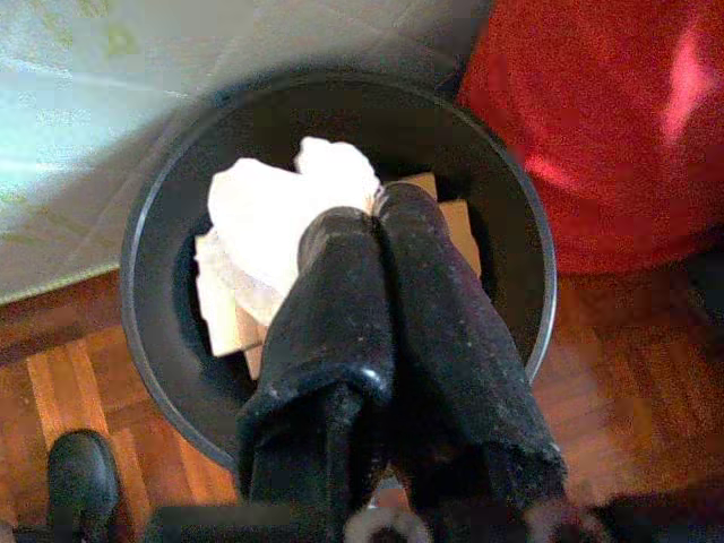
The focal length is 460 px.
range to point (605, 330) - 61 centimetres
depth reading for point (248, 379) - 40 centimetres
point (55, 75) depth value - 27 centimetres
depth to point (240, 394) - 38 centimetres
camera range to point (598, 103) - 27 centimetres
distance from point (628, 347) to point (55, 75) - 67 centimetres
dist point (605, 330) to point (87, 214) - 63 centimetres
